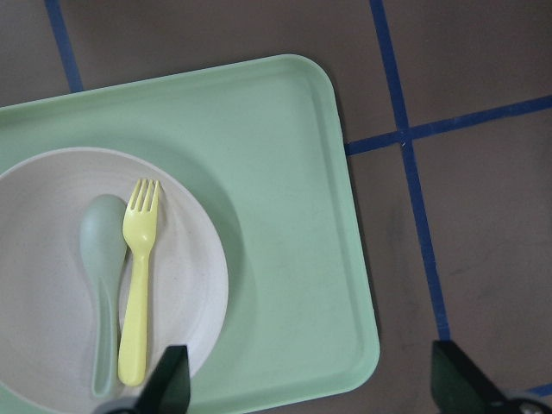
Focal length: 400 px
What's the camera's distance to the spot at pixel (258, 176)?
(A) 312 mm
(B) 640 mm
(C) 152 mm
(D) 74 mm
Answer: A
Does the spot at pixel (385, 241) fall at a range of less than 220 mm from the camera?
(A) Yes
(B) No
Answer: B
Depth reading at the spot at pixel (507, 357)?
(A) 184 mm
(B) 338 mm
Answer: B
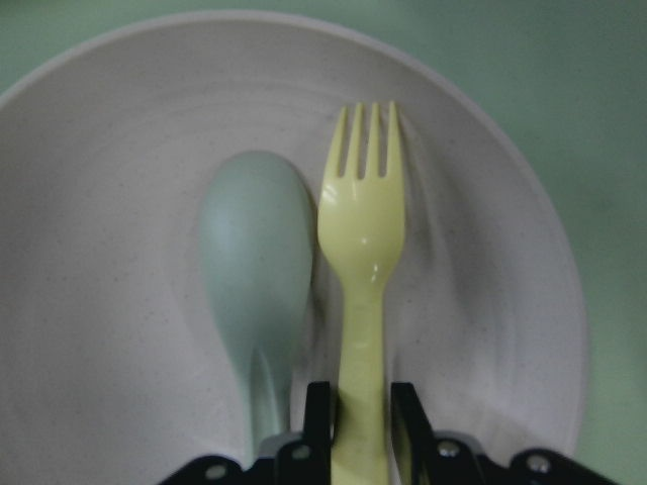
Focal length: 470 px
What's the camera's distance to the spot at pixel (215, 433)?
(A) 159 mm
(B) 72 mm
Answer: A
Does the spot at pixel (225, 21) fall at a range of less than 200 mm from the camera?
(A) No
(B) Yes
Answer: B
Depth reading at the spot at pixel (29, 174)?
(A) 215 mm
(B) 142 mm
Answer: B
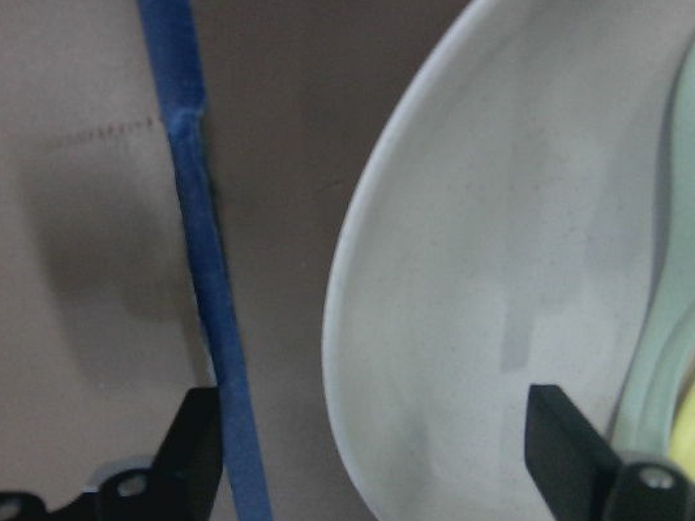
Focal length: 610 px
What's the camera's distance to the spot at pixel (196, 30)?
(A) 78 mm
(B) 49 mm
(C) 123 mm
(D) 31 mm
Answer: C
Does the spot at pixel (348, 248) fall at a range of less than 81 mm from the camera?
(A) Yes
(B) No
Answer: B
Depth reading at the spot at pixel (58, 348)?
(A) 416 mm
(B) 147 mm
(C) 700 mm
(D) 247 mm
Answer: B
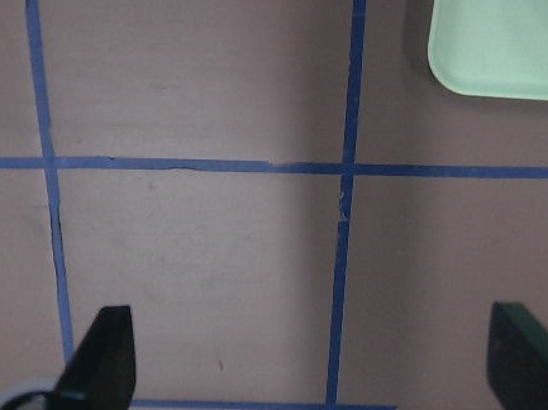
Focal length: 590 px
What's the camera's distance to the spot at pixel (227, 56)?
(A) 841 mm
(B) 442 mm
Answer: B
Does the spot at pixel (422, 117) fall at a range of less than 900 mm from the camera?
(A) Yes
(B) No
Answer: A
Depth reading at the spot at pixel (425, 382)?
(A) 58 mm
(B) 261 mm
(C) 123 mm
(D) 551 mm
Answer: D
